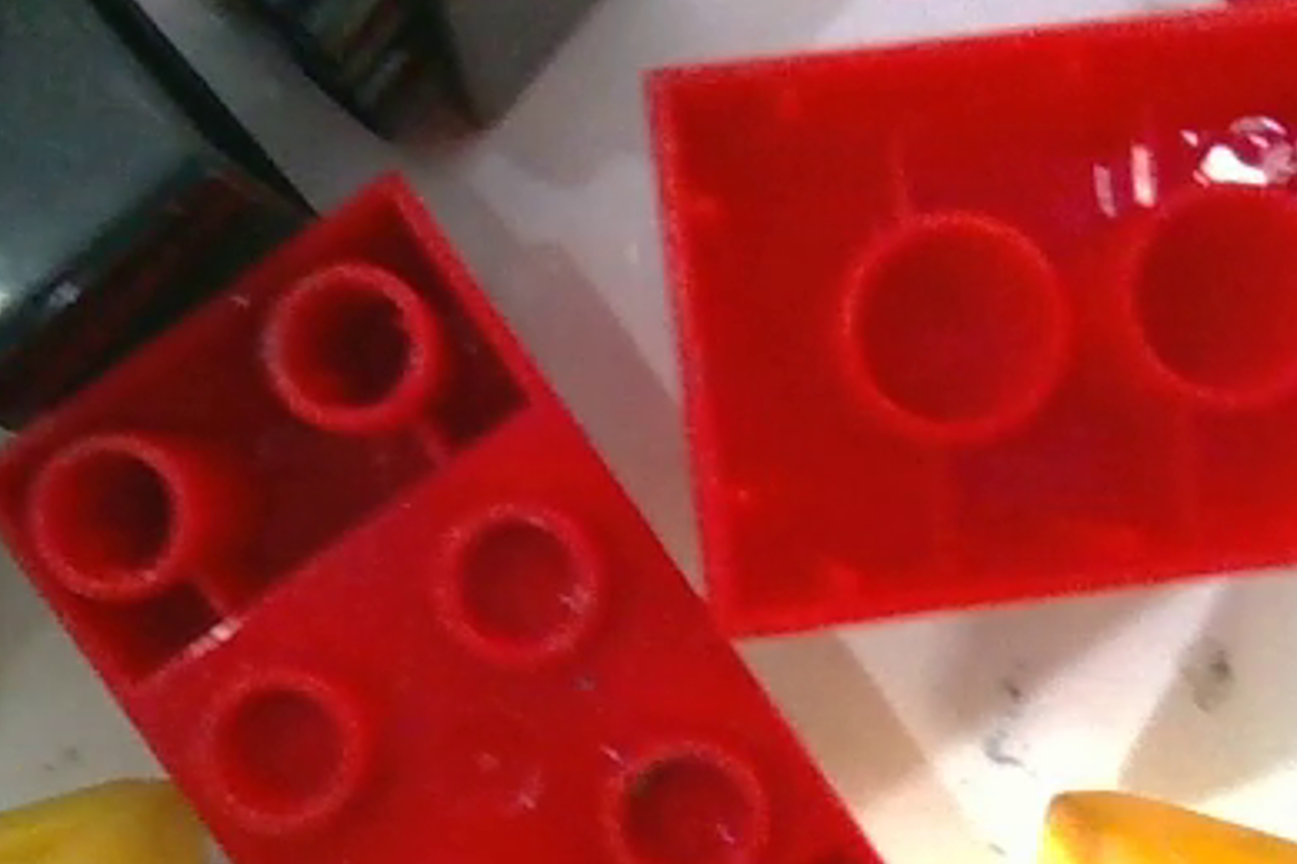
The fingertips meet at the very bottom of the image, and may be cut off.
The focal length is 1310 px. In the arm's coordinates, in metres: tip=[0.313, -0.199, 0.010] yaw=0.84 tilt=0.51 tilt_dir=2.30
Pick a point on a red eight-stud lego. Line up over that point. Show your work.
Red eight-stud lego: at (495, 752)
Where the gripper would land: (618, 851)
Offset right in the image ≈ -0.008 m
Offset up in the image ≈ 0.013 m
Image right, in the arm's axes = (cos(yaw), sin(yaw)) = (cos(0.84), sin(0.84)) = (0.667, 0.745)
Image up, in the arm's axes = (-sin(yaw), cos(yaw)) = (-0.745, 0.667)
Move = offset right × image right + offset up × image up = -0.008 × (0.667, 0.745) + 0.013 × (-0.745, 0.667) = (-0.015, 0.003) m
Goal = tip + move = (0.313, -0.199) + (-0.015, 0.003) = (0.298, -0.196) m
Length of the move = √((-0.015)² + 0.003²) = 0.015 m
Lined up already (within 0.02 m)? 0.015 < 0.02, so yes
